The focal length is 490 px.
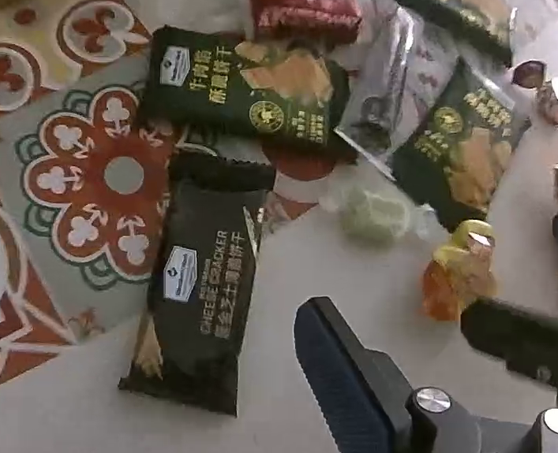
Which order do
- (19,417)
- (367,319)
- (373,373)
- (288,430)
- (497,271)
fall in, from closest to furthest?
1. (373,373)
2. (19,417)
3. (288,430)
4. (367,319)
5. (497,271)

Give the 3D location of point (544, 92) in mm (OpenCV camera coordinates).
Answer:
(154, -67, 237)

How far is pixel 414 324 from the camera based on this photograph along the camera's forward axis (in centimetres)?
18.6

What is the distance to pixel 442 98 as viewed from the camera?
21.8cm

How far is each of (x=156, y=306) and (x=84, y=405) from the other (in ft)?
0.140

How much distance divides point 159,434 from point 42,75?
153 mm

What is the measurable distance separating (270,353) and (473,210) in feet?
0.349

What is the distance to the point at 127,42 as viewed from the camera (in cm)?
19.6

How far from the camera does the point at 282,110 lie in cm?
18.9

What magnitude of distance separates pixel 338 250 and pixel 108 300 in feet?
0.288

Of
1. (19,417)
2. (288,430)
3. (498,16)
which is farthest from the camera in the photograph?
(498,16)

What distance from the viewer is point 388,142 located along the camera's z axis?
0.197 metres

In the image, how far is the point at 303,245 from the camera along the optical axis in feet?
0.607

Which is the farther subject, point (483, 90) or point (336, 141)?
point (483, 90)

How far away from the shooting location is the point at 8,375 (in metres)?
0.142

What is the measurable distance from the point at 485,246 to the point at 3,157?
19.6 centimetres

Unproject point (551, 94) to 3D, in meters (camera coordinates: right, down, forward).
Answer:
(0.158, -0.066, 0.235)

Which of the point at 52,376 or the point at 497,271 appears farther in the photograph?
the point at 497,271

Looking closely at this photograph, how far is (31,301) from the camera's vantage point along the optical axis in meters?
0.152

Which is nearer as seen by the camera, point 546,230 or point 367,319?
point 367,319

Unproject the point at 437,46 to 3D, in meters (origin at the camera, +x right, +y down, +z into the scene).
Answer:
(0.092, -0.093, 0.243)

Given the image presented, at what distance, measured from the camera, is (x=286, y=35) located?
0.208m

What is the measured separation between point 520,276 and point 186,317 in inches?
6.04
